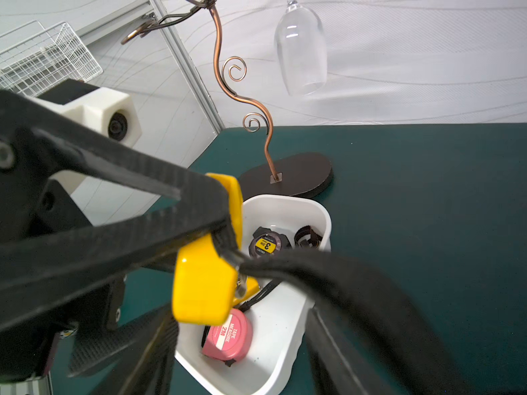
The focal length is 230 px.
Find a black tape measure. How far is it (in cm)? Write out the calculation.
Location: (268, 243)
Opposite edges: (250, 243), (286, 237)
Size in pixels = √((286 − 250)² + (243 − 237)²) = 36 px
Actual size ≈ 6.0 cm
Depth = focal length × actual size ÷ size in pixels = 230 × 6.0 ÷ 36 = 38.3 cm
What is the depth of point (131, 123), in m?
0.134
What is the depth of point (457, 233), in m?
0.288
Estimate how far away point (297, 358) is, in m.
0.267
